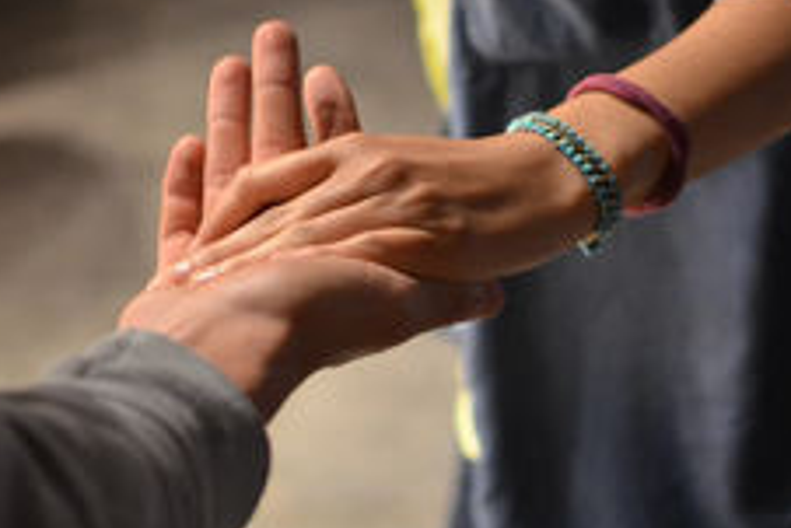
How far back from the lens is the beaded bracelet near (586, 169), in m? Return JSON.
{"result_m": 0.861}
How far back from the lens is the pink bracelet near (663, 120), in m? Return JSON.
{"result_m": 0.865}
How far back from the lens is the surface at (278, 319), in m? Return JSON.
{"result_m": 0.747}
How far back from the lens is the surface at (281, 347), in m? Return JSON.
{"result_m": 0.738}
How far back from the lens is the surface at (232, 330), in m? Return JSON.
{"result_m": 0.734}
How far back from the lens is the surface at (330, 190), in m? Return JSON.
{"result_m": 0.849}
